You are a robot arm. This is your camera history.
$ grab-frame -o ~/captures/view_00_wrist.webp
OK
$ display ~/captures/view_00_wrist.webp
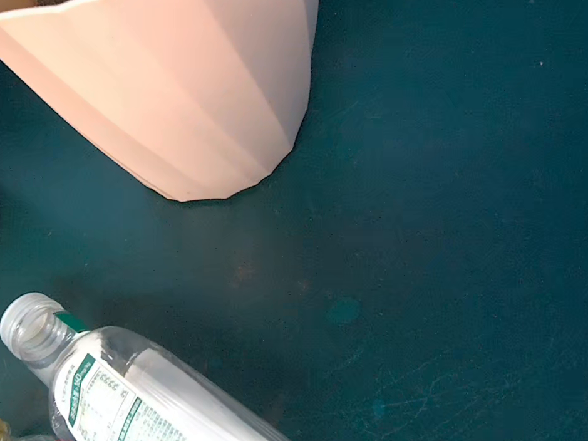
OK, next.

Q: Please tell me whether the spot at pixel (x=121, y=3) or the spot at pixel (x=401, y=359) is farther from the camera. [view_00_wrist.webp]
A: the spot at pixel (x=401, y=359)
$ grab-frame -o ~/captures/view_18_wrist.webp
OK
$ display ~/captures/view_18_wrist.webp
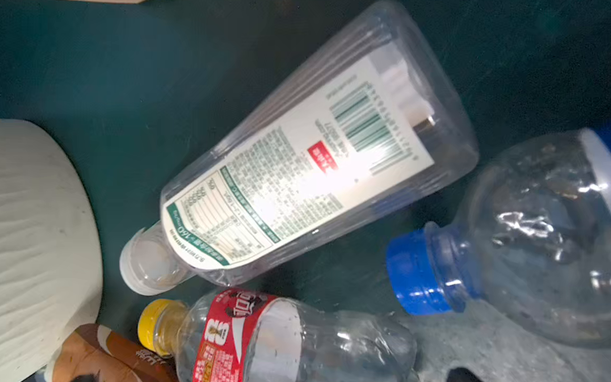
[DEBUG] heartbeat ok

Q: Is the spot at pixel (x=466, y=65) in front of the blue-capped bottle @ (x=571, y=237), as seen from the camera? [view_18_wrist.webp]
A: no
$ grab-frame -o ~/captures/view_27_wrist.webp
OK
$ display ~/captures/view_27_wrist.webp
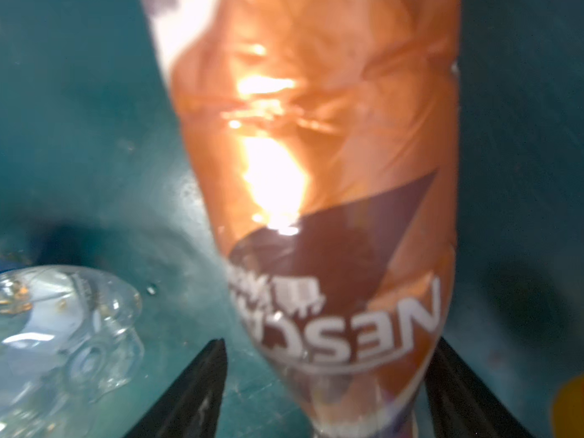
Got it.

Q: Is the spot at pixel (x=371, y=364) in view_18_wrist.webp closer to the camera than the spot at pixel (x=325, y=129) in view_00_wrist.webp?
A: yes
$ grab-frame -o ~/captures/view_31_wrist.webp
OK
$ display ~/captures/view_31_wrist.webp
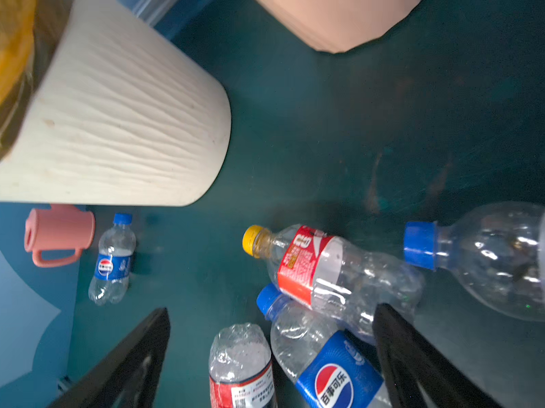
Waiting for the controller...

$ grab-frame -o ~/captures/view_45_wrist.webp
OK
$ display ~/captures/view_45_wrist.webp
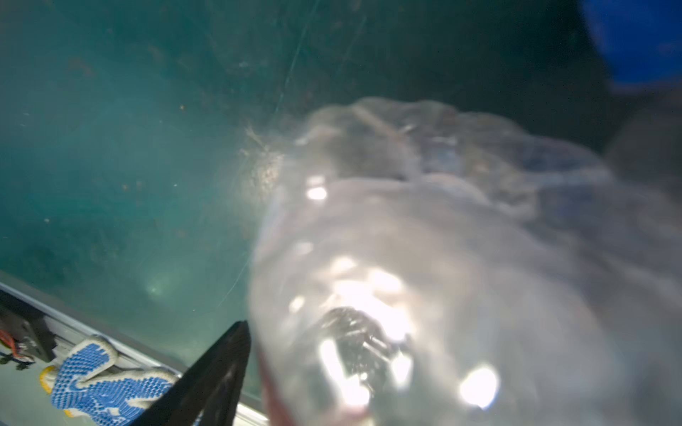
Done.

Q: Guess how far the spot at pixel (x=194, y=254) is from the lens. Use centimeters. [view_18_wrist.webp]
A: 15.9 cm
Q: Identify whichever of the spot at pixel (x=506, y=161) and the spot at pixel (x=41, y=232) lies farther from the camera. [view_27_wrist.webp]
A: the spot at pixel (x=41, y=232)
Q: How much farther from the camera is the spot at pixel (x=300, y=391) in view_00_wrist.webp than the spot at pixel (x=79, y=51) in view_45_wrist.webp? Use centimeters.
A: 14.9 cm
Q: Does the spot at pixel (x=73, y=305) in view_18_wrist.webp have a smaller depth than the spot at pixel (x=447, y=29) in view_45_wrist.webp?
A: no
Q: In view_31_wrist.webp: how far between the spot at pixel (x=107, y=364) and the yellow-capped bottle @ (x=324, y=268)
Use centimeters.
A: 14.2 cm
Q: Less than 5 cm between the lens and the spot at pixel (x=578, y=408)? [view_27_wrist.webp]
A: no
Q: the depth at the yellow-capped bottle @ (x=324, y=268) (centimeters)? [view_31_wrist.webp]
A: 18.0 cm
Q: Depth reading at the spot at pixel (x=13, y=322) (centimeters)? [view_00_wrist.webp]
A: 24.1 cm
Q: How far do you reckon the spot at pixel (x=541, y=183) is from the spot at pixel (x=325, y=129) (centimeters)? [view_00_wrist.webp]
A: 13.6 cm
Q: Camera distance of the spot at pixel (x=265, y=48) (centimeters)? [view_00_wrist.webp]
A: 21.0 cm
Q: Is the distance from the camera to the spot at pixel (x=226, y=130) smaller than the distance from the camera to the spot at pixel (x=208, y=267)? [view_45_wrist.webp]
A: yes
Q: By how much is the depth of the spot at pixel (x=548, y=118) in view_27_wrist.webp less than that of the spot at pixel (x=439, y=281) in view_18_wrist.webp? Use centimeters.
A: 6.0 cm
